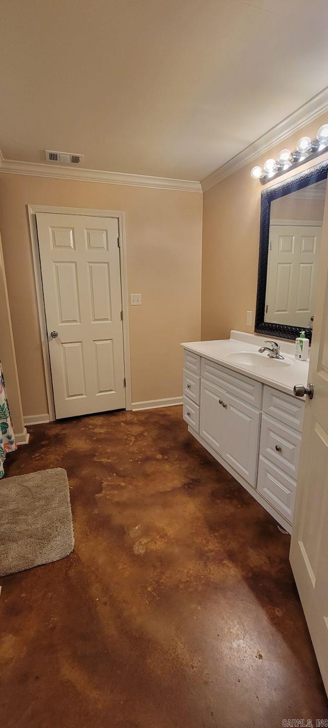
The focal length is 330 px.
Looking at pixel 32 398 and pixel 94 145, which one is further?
pixel 32 398

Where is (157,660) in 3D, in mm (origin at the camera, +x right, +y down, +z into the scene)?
(-24, 1028, 1133)

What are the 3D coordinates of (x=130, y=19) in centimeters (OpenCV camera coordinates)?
(-13, -135, 128)

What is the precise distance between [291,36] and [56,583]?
2538 mm

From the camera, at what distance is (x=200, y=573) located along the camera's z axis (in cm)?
148

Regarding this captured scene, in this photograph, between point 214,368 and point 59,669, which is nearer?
point 59,669

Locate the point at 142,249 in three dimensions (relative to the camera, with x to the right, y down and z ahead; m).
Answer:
(-0.21, -1.11, 3.16)

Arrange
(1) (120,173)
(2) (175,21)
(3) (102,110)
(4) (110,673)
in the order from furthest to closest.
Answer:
(1) (120,173) → (3) (102,110) → (2) (175,21) → (4) (110,673)

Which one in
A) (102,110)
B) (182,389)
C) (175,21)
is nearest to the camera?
(175,21)

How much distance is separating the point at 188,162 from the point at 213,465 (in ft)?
7.95

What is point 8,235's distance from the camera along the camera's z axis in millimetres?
2746

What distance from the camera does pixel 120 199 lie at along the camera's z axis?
3018 millimetres

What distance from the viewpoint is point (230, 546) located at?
1.63 metres

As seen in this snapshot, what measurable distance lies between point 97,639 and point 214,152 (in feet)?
9.85

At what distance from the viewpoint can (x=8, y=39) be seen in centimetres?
137

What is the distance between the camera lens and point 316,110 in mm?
1812

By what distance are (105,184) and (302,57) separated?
189 cm

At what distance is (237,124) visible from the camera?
2088 millimetres

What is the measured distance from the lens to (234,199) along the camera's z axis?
274 centimetres

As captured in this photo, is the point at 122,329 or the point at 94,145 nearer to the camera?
the point at 94,145

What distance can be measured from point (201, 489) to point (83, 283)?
205cm

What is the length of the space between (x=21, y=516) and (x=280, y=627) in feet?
4.57

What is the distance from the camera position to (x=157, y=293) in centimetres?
330
